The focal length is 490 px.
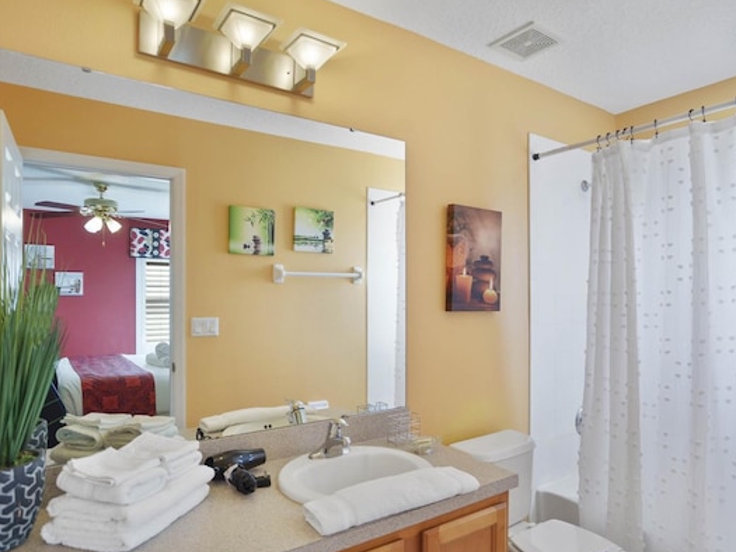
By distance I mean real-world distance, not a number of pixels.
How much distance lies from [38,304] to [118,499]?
467mm

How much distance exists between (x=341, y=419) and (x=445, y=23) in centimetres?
161

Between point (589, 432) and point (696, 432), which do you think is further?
point (589, 432)

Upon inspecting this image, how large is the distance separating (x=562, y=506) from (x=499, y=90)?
6.73 ft

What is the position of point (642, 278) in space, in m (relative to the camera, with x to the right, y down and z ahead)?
(1.16, 0.01, 2.03)

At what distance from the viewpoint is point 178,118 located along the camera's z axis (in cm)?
155

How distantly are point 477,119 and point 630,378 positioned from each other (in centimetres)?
133

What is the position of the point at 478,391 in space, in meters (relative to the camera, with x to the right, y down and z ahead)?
(0.52, 0.54, 2.27)

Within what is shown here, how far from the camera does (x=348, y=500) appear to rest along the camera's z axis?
1195mm

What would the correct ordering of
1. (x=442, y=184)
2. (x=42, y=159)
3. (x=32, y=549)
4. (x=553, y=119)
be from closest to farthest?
(x=32, y=549)
(x=42, y=159)
(x=442, y=184)
(x=553, y=119)

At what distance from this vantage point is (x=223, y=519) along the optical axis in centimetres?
119

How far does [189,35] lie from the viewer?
1.55 metres

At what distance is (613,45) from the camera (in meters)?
2.15

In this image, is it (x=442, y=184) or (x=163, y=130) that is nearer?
(x=163, y=130)

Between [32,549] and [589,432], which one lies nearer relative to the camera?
[32,549]

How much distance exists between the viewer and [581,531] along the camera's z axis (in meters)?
1.91

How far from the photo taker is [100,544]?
3.41 feet

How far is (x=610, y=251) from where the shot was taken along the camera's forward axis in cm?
212

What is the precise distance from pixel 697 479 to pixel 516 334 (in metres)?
0.93

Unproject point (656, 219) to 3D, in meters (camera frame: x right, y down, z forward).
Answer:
(1.20, -0.23, 2.00)

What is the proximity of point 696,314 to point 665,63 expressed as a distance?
49.7 inches

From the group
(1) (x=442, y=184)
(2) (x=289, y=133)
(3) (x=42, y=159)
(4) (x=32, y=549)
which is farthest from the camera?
(1) (x=442, y=184)

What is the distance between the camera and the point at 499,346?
2.36 meters
